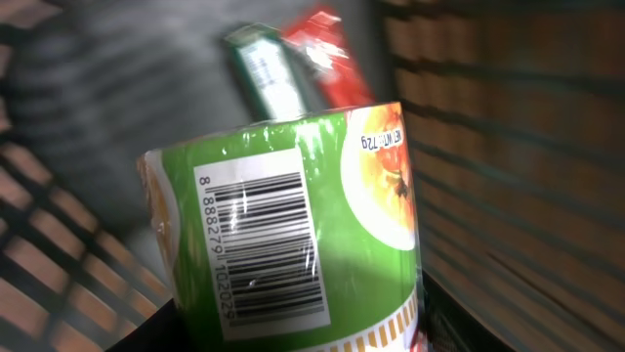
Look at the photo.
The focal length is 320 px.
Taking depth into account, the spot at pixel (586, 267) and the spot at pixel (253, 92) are 22.8 cm apart.
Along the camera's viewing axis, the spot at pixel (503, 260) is 25.7 cm out.
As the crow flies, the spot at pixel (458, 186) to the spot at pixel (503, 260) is 7.2 cm.
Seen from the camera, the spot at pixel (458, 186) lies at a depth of 25.5 cm.
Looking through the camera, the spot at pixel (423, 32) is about 19.8 cm away.
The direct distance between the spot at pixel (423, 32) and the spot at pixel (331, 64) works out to 6.1 cm.
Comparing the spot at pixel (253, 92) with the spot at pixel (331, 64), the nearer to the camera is the spot at pixel (253, 92).
